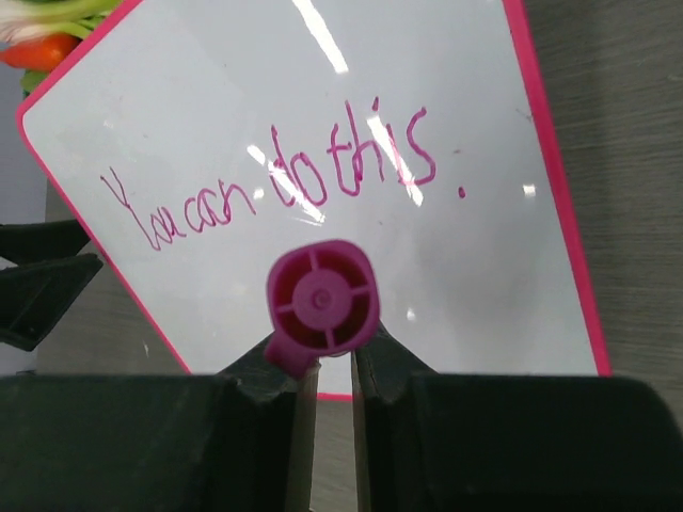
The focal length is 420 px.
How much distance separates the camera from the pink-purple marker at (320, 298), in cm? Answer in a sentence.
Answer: The distance from the camera to the pink-purple marker at (320, 298) is 7.0 centimeters.
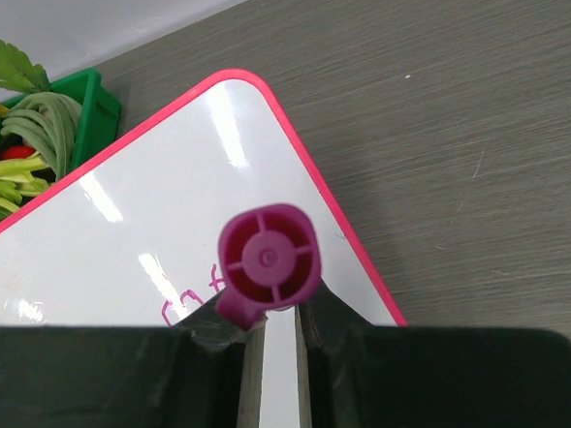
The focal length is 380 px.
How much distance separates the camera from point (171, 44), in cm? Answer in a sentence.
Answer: The distance from the camera to point (171, 44) is 54.9 centimeters.
